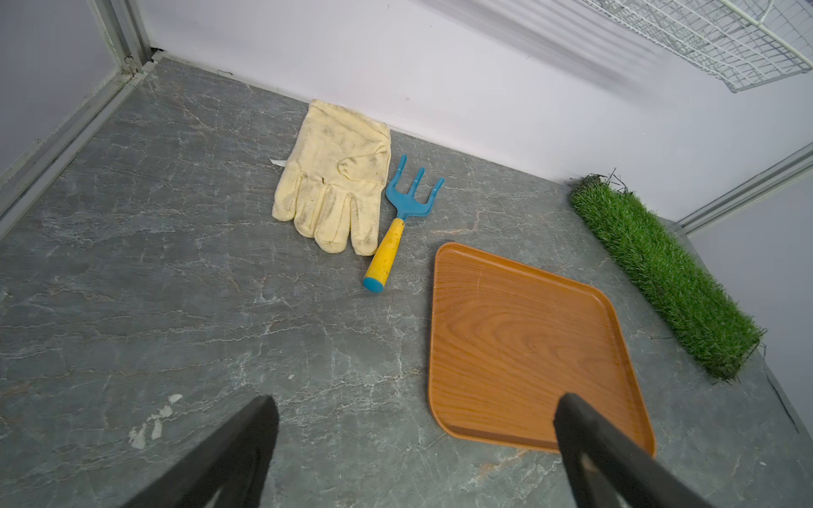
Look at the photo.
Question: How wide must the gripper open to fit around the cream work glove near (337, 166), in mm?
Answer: 128mm

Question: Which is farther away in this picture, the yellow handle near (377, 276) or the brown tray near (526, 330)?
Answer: The brown tray

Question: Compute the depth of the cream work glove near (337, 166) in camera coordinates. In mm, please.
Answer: 400mm

